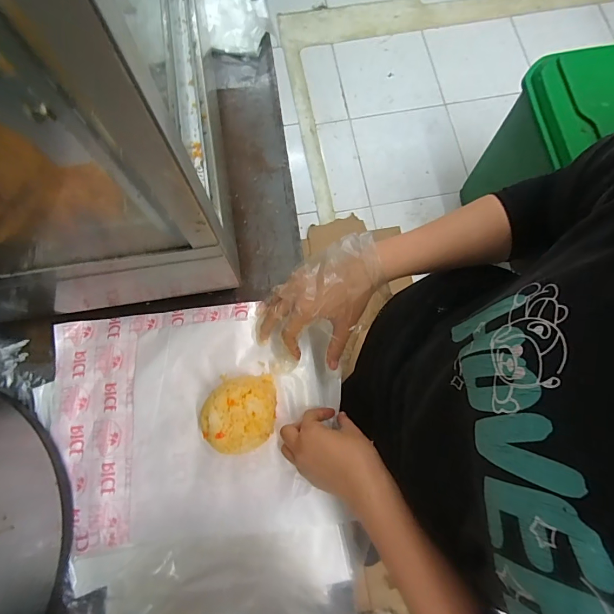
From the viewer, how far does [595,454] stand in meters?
0.193

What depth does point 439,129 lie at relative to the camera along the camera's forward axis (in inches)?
63.50

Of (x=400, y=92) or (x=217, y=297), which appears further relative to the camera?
(x=400, y=92)

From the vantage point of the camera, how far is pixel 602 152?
0.299 m

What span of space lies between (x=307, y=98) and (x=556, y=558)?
1.774 meters

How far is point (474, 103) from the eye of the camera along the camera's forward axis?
163.9 centimetres

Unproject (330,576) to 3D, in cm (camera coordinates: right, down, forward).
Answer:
(2.5, 30.2, 42.7)

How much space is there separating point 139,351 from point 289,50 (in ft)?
5.745

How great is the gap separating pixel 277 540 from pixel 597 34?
258.5cm

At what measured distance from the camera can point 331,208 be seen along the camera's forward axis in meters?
1.501

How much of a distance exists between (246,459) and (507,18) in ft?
7.443

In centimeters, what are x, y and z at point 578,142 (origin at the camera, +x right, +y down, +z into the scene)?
(64.2, -39.0, 90.5)

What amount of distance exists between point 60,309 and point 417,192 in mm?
1364

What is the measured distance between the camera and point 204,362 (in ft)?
1.571

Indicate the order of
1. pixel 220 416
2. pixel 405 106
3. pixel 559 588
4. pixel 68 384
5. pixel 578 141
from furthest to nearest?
pixel 405 106, pixel 578 141, pixel 68 384, pixel 220 416, pixel 559 588

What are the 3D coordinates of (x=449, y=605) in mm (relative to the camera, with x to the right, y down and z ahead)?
(112, 236, 304)

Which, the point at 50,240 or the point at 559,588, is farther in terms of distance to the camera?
the point at 50,240

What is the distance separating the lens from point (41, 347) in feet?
1.650

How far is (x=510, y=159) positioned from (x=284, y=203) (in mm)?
921

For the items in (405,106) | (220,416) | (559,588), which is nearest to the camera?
(559,588)

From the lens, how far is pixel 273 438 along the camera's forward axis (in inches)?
17.83

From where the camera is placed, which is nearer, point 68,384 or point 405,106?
point 68,384

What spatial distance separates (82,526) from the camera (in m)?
0.438
